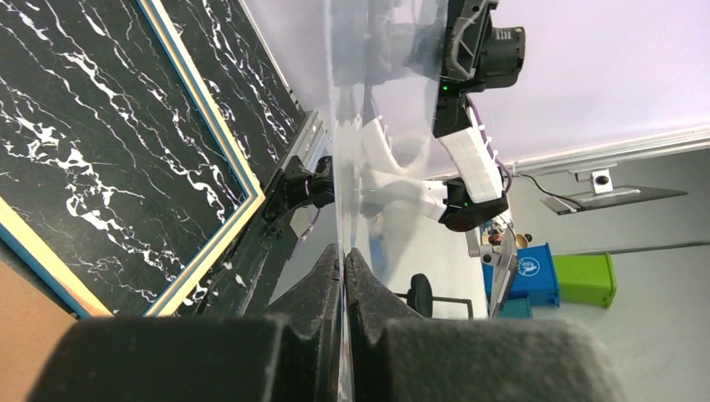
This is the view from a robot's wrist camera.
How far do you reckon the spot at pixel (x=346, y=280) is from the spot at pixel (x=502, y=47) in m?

About 0.444 meters, straight-line.

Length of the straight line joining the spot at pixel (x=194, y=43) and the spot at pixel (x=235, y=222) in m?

Approximately 0.301 meters.

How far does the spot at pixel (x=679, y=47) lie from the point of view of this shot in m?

Somewhere near 0.680 meters.

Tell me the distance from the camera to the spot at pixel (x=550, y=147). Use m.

Roughly 0.860 meters.

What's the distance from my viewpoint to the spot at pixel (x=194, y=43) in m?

Approximately 0.588 meters.

